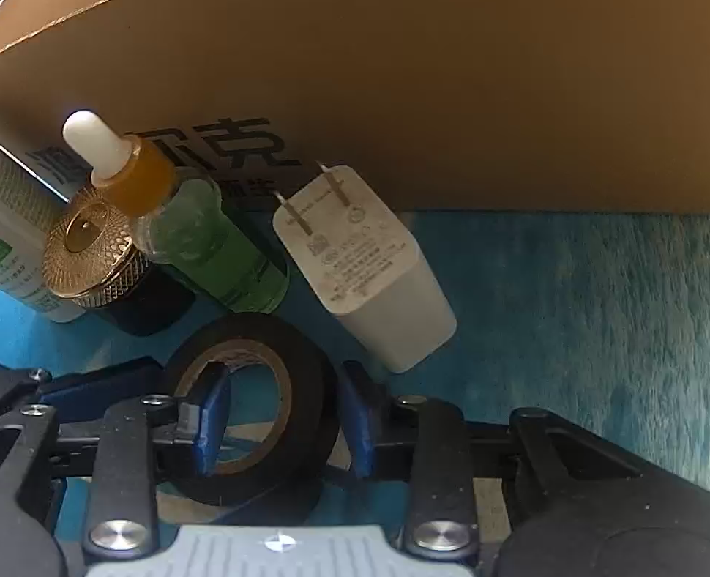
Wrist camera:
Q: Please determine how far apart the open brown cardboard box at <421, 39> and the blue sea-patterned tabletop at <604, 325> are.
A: 3.7 in.
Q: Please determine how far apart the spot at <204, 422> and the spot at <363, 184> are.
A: 2.9 in.
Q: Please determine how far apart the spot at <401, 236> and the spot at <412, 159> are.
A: 1.6 in.
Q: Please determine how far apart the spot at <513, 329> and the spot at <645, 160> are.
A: 2.5 in.
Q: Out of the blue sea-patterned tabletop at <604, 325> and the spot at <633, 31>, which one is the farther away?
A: The blue sea-patterned tabletop at <604, 325>.
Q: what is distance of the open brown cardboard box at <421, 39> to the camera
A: 4.6 in.
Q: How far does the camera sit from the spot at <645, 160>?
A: 5.3 in.
